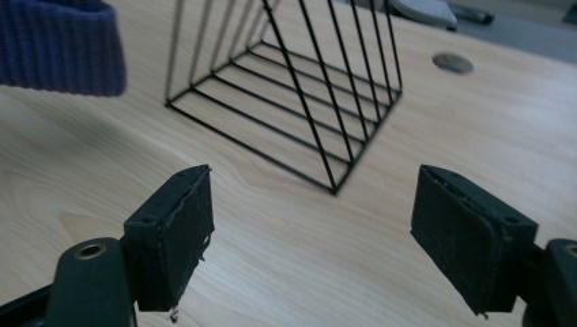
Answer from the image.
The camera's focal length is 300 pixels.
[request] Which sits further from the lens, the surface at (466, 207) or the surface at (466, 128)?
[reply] the surface at (466, 128)
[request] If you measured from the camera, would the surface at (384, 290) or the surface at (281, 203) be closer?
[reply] the surface at (384, 290)
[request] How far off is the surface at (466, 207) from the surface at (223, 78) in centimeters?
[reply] 29.6 centimeters
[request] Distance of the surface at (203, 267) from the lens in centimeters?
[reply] 19.1 centimeters
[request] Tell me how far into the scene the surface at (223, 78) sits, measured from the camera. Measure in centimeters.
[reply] 32.7 centimeters
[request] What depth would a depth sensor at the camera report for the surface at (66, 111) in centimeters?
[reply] 28.5 centimeters
